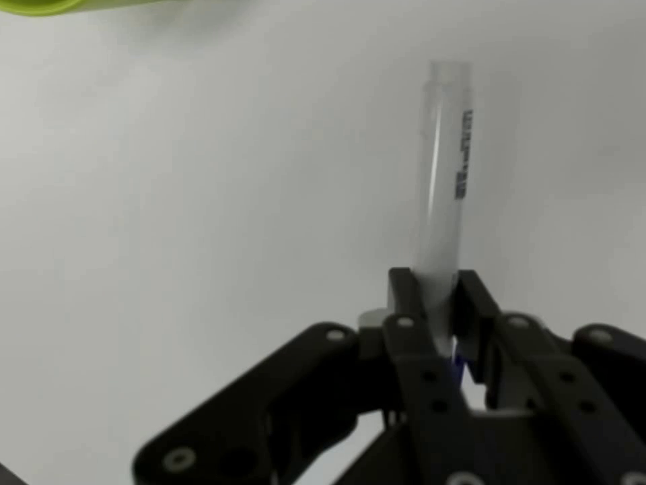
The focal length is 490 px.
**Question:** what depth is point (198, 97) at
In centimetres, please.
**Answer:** 28.1 cm

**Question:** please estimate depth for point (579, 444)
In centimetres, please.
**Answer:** 7.6 cm

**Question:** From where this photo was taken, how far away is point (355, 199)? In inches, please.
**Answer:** 11.6 in

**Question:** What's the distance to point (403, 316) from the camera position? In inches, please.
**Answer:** 5.1 in

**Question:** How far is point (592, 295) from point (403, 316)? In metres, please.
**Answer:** 0.226 m

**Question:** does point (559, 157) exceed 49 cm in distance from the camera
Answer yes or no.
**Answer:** No

